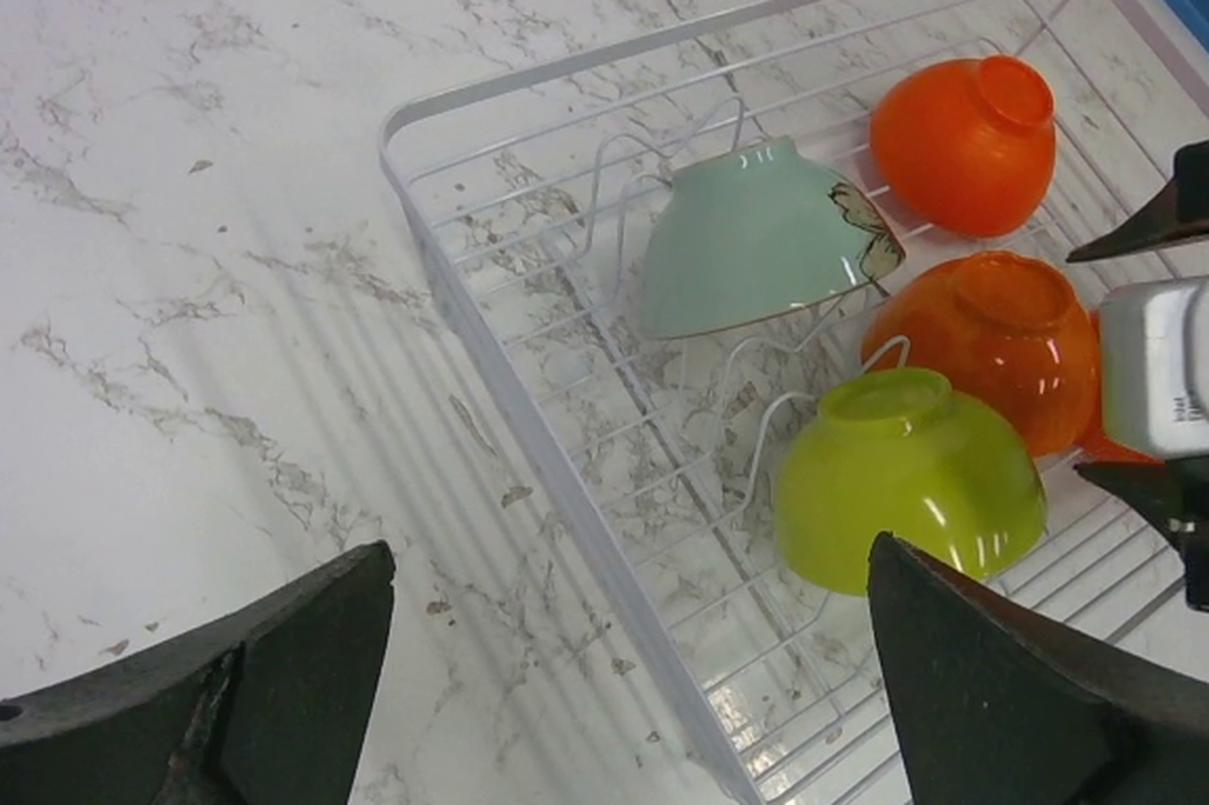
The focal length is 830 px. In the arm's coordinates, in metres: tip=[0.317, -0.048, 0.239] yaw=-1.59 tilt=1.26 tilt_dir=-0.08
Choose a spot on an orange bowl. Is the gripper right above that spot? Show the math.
Orange bowl: at (965, 131)
Going straight down, the gripper lands at: (536, 690)
Gap right in the picture ≈ 0.213 m
Gap up in the picture ≈ 0.288 m
Picture right, in the arm's axes = (cos(yaw), sin(yaw)) = (cos(-1.59), sin(-1.59)) = (-0.019, -1.000)
Picture up, in the arm's axes = (-sin(yaw), cos(yaw)) = (1.000, -0.019)
Move = gap right · picture right + gap up · picture up = 0.213 · (-0.019, -1.000) + 0.288 · (1.000, -0.019) = (0.284, -0.218) m
New position = tip + move = (0.317, -0.048) + (0.284, -0.218) = (0.601, -0.266) m
Length of the move = √(0.284² + (-0.218)²) = 0.358 m
Lined up (within 0.02 m)? 0.358 ≥ 0.02, so no
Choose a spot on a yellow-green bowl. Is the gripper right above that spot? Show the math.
Yellow-green bowl: at (908, 458)
Going straight down, the gripper lands at: (536, 690)
Gap right in the picture ≈ 0.128 m
Gap up in the picture ≈ 0.075 m
Picture right, in the arm's axes = (cos(yaw), sin(yaw)) = (cos(-1.59), sin(-1.59)) = (-0.019, -1.000)
Picture up, in the arm's axes = (-sin(yaw), cos(yaw)) = (1.000, -0.019)
Move = gap right · picture right + gap up · picture up = 0.128 · (-0.019, -1.000) + 0.075 · (1.000, -0.019) = (0.073, -0.129) m
New position = tip + move = (0.317, -0.048) + (0.073, -0.129) = (0.390, -0.177) m
Length of the move = √(0.073² + (-0.129)²) = 0.148 m
Lined up (within 0.02 m)? 0.148 ≥ 0.02, so no
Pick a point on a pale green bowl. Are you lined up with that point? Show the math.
Pale green bowl: at (763, 232)
Going straight down, the gripper lands at: (536, 690)
Gap right in the picture ≈ 0.072 m
Gap up in the picture ≈ 0.161 m
Picture right, in the arm's axes = (cos(yaw), sin(yaw)) = (cos(-1.59), sin(-1.59)) = (-0.019, -1.000)
Picture up, in the arm's axes = (-sin(yaw), cos(yaw)) = (1.000, -0.019)
Move = gap right · picture right + gap up · picture up = 0.072 · (-0.019, -1.000) + 0.161 · (1.000, -0.019) = (0.160, -0.075) m
New position = tip + move = (0.317, -0.048) + (0.160, -0.075) = (0.477, -0.123) m
Length of the move = √(0.160² + (-0.075)²) = 0.177 m
Lined up (within 0.02 m)? 0.177 ≥ 0.02, so no
